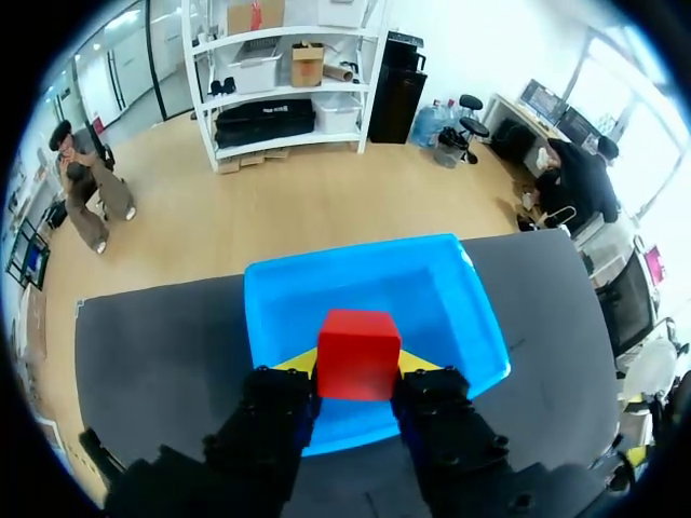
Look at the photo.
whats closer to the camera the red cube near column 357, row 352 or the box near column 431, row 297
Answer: The red cube.
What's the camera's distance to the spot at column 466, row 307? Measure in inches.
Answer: 8.9 in.
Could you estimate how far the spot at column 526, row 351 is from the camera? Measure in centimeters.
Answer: 25.4 cm.
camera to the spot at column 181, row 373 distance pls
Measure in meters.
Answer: 0.187 m.
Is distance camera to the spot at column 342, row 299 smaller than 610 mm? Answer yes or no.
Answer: Yes.
